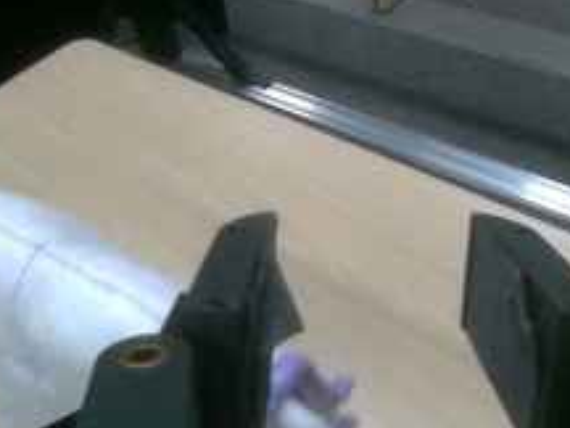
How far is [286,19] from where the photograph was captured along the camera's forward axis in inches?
71.09

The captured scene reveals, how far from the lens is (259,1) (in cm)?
189.9

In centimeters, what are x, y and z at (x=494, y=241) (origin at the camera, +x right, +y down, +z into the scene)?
(3.3, 0.4, 8.9)

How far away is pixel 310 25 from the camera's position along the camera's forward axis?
1764 mm

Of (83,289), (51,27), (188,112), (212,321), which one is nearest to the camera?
(212,321)

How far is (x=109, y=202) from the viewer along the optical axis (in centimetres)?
47.1

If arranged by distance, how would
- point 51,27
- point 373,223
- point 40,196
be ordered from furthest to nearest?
point 51,27, point 40,196, point 373,223

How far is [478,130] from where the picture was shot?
4.491 feet

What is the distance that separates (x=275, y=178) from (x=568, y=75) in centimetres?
128.9

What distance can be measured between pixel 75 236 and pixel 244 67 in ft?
4.786

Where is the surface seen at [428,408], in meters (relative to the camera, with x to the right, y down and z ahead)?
(0.083, 0.112, 0.325)

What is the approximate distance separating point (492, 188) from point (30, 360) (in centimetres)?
118.8

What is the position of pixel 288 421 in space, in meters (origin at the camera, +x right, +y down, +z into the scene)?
(0.001, 0.047, 0.130)

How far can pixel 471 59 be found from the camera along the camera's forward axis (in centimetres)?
155.3

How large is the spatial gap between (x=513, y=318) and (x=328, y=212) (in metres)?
0.353

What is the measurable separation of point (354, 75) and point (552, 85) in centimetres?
51.7

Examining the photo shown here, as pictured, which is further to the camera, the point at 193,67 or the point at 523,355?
the point at 193,67

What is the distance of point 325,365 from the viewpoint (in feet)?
1.155

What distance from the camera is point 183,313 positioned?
0.073 meters

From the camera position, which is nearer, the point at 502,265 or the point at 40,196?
the point at 502,265

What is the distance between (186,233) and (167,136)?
11.8 cm

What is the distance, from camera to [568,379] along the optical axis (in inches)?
2.78

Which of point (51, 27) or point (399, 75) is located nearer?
point (51, 27)
